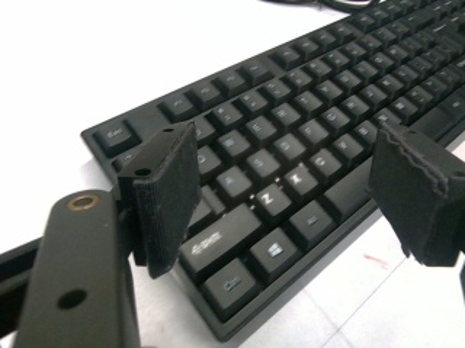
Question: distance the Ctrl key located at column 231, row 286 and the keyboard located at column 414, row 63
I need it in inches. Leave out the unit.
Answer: 8.0

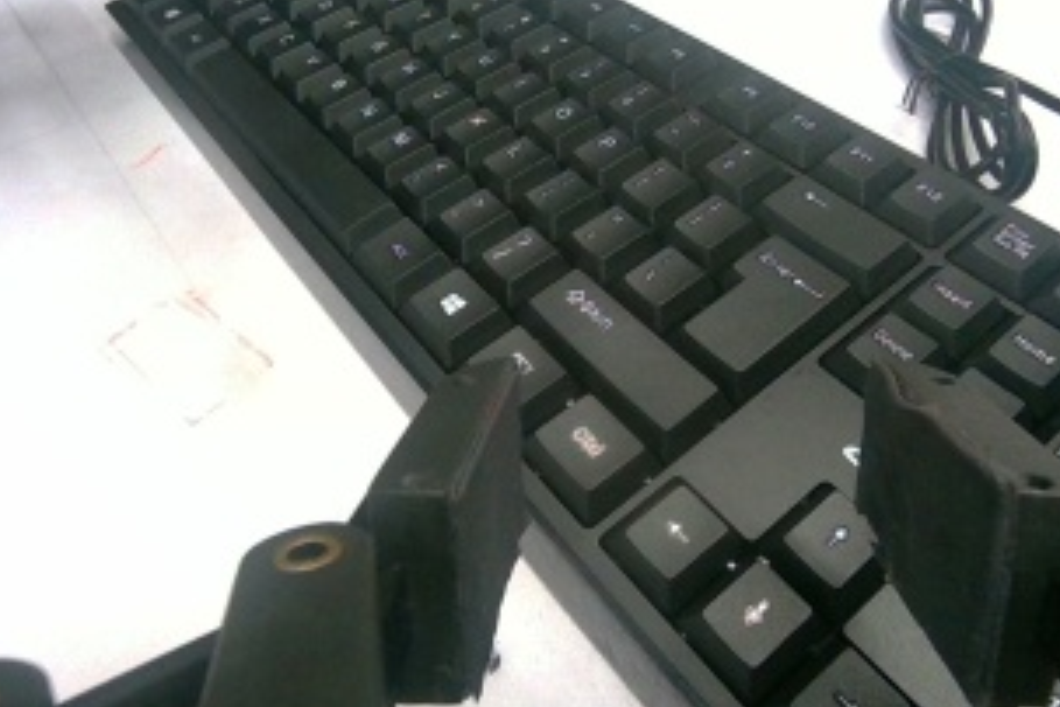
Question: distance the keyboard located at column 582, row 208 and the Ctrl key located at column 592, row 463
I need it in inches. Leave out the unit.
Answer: 2.7

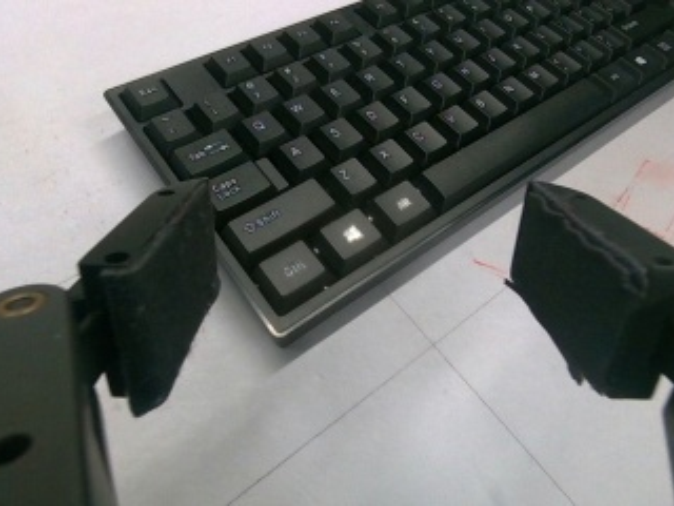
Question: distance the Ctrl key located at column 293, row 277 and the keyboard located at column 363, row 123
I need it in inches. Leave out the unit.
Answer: 3.0

